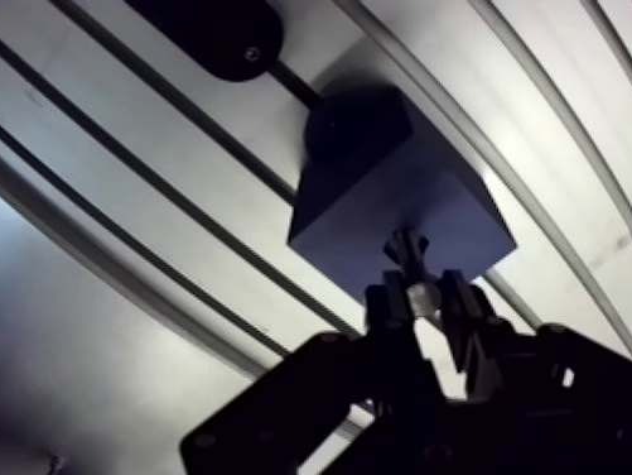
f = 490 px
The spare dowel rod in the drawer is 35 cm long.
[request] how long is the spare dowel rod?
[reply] The spare dowel rod is 35 cm long.
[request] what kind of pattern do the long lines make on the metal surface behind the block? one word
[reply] Stripes
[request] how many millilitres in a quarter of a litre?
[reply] 250 millilitres
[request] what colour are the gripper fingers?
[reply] The gripper fingers are black.
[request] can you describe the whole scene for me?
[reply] A black gripper reaches in from the bottom of the view, with a small metallic piece at its fingertips. In front of it is a dark blue block with an opening in its face, sitting on a pale metal surface with long slots. A rounded black part with a screw in it shows near the top.
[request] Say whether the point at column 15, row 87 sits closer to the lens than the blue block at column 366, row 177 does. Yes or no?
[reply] no
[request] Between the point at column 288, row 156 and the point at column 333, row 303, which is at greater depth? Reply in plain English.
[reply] The point at column 333, row 303 is farther.
